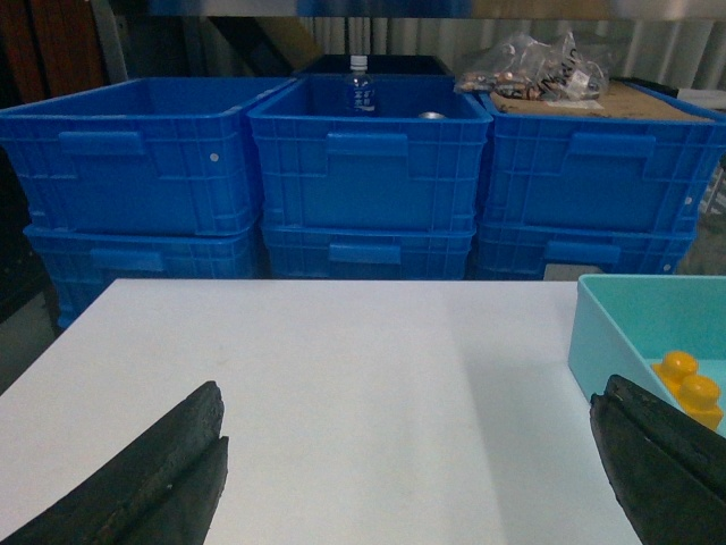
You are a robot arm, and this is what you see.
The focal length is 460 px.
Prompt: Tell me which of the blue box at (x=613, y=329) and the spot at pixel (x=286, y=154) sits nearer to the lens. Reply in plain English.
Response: The blue box at (x=613, y=329) is in front.

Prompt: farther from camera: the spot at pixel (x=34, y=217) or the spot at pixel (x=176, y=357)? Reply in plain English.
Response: The spot at pixel (x=34, y=217).

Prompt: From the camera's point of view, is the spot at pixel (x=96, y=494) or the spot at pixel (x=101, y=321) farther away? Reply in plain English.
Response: The spot at pixel (x=101, y=321) is further away.

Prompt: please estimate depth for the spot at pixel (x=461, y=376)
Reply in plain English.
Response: The camera is 46.8 cm from the spot at pixel (x=461, y=376).

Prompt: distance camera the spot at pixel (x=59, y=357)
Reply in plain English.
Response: It's roughly 49.1 cm from the lens.

